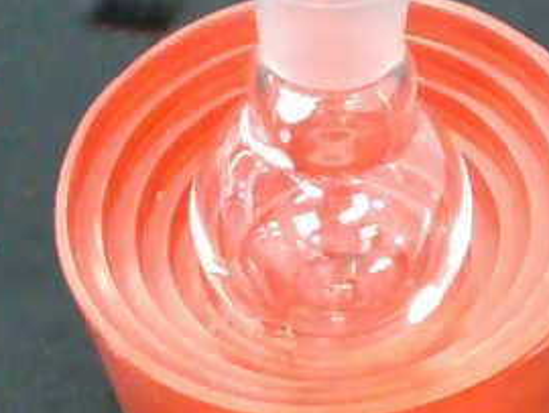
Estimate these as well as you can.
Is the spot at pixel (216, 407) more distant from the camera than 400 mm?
nope
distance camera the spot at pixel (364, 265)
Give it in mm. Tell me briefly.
From the lens, the spot at pixel (364, 265) is about 209 mm away.
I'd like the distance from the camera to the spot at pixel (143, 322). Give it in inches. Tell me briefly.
Seen from the camera, the spot at pixel (143, 322) lies at a depth of 8.1 in.
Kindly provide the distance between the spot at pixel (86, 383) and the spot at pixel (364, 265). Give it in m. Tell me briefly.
From the spot at pixel (86, 383) to the spot at pixel (364, 265) it is 0.071 m.
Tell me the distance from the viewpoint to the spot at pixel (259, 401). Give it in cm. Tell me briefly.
The estimated depth of the spot at pixel (259, 401) from the camera is 18.7 cm.
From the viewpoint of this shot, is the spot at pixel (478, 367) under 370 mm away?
yep
